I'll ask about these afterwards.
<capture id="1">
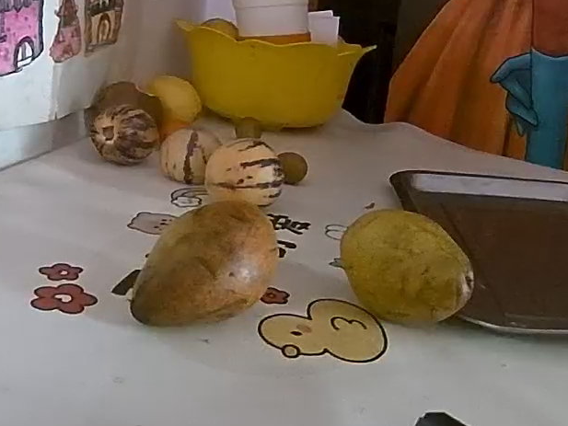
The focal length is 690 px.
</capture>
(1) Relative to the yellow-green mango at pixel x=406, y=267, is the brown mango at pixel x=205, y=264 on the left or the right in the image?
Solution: left
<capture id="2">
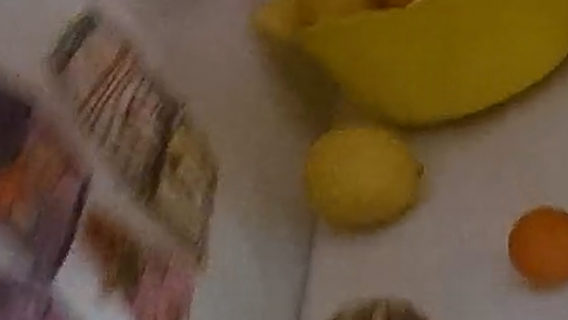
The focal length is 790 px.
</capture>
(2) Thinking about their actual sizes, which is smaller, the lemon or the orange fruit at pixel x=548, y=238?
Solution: the orange fruit
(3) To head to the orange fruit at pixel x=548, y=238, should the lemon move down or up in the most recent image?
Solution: down
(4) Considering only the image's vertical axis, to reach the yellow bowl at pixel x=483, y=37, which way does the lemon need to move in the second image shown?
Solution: up
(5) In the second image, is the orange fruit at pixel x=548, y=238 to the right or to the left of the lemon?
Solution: right
